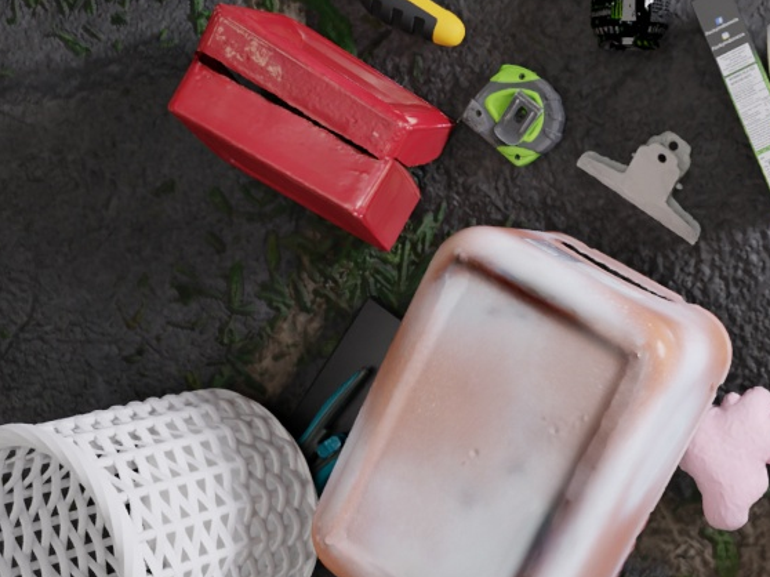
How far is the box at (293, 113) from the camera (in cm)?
86.6
